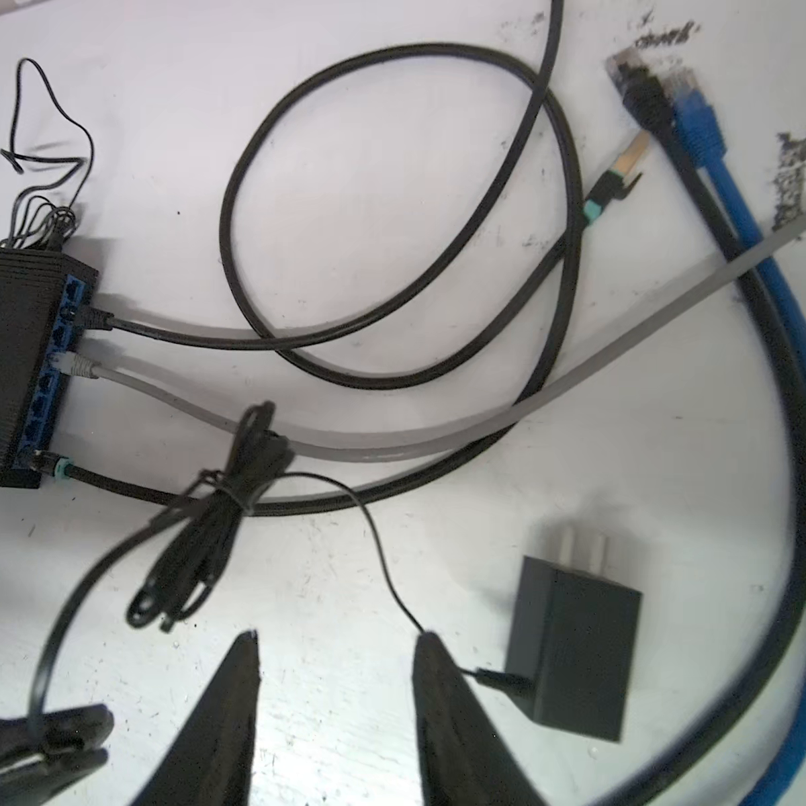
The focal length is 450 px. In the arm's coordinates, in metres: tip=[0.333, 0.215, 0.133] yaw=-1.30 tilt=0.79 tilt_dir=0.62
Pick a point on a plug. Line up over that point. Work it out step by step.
Plug: at (574, 625)
Going straight down, the gripper lands at: (419, 585)
Gap right in the image ≈ 0.059 m
Gap up in the image ≈ -0.008 m
Image right, in the arm's axes = (cos(yaw), sin(yaw)) = (cos(-1.30), sin(-1.30)) = (0.267, -0.964)
Image up, in the arm's axes = (-sin(yaw), cos(yaw)) = (0.964, 0.267)
Move = gap right × image right + gap up × image up = 0.059 × (0.267, -0.964) + (-0.008) × (0.964, 0.267) = (0.008, -0.059) m
New position = tip + move = (0.333, 0.215) + (0.008, -0.059) = (0.341, 0.156) m
Length of the move = √(0.008² + (-0.059)²) = 0.060 m
Already lined up (within 0.02 m)? 0.060 ≥ 0.02, so no
